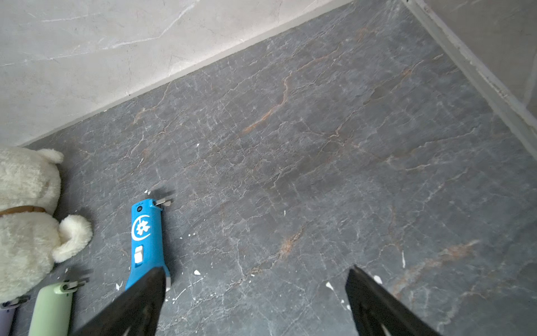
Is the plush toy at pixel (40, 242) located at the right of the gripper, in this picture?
No.
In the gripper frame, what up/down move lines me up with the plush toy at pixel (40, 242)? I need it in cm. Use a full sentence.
The up/down offset of the plush toy at pixel (40, 242) from the tool axis, in the gripper frame, is 12 centimetres down.
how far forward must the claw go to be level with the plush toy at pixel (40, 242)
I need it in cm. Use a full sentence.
Along the tool axis, the plush toy at pixel (40, 242) sits beyond the tool tip by 13 centimetres.
